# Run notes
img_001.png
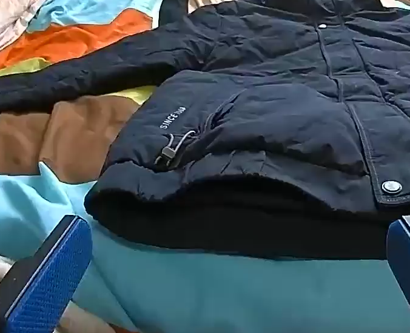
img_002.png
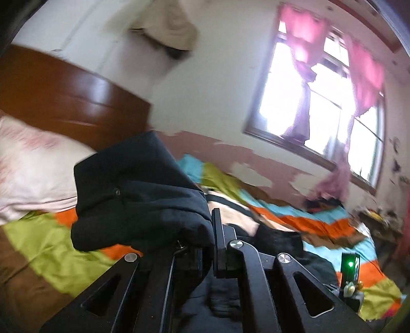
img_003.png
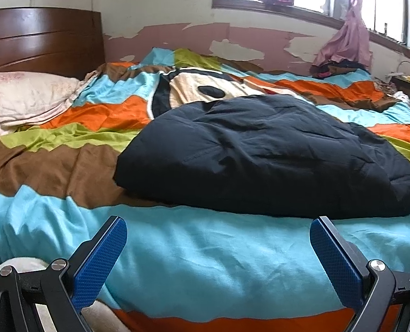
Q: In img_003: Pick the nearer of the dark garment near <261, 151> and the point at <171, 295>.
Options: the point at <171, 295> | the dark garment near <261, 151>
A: the point at <171, 295>
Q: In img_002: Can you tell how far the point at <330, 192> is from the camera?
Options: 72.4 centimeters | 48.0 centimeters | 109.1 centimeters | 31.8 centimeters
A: 109.1 centimeters
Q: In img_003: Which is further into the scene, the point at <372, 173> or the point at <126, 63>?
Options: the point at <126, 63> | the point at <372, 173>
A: the point at <126, 63>
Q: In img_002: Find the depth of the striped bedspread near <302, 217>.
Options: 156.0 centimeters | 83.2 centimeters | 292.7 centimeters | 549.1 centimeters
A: 83.2 centimeters
